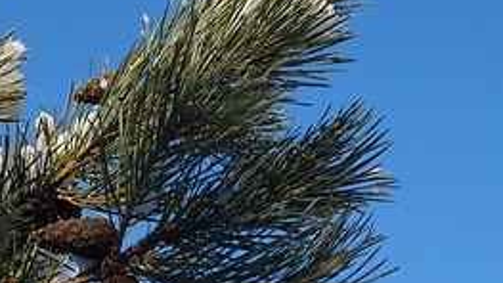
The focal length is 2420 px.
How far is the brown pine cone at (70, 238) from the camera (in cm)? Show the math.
Opposite edges: (34, 231), (118, 242)
Physical span ≈ 4.3 cm
Span in the image = √((118 − 34)² + (242 − 231)²) = 85 px
Distance from the camera = focal length × physical span ÷ span in the image = 2420 × 4.3 ÷ 85 = 122.4 cm
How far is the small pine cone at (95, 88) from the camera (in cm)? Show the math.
Opposite edges: (74, 100), (112, 73)
Physical span ≈ 2.6 cm
Span in the image = √((112 − 74)² + (100 − 73)²) = 47 px
Distance from the camera = focal length × physical span ÷ span in the image = 2420 × 2.6 ÷ 47 = 133.9 cm
